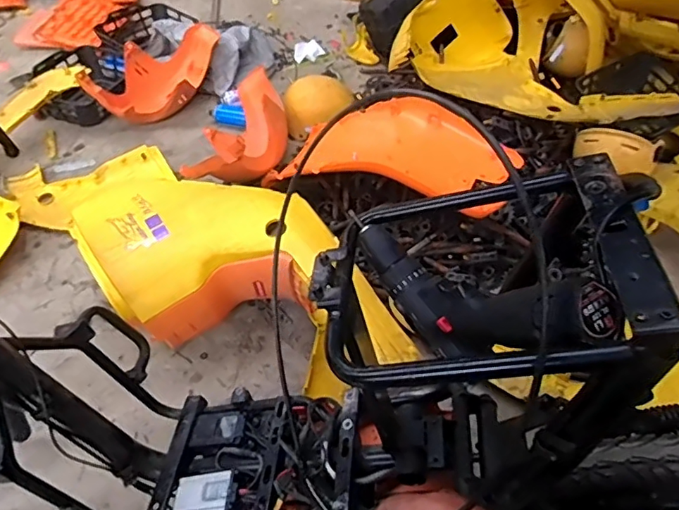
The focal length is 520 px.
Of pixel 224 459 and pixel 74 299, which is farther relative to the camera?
pixel 74 299

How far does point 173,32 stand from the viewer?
5.741 ft

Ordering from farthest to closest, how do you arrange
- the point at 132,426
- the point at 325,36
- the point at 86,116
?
the point at 325,36, the point at 86,116, the point at 132,426

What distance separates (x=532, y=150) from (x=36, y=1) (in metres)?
2.202

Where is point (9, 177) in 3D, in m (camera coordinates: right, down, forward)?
(-0.933, -0.220, 1.456)

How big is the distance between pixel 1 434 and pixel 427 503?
0.551 m

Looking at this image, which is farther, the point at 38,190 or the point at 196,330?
the point at 38,190

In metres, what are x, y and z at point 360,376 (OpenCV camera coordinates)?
(0.017, 0.098, 0.414)

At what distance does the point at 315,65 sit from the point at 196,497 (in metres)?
1.576

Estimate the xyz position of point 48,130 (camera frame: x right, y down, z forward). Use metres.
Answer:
(-0.906, -0.388, 1.606)

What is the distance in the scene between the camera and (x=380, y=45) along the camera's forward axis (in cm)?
191.6

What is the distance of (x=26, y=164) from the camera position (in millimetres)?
1484

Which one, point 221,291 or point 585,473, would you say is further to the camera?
point 221,291

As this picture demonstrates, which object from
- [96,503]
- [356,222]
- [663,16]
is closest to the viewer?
[356,222]

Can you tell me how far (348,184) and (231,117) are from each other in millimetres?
505

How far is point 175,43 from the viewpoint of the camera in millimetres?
1773

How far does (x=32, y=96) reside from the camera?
1554 mm

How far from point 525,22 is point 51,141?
1525mm

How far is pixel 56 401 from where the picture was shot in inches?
28.18

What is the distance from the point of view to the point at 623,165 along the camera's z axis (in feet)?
4.138

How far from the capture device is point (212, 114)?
1661 mm

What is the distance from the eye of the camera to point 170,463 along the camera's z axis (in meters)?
0.806

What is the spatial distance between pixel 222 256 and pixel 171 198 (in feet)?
0.586
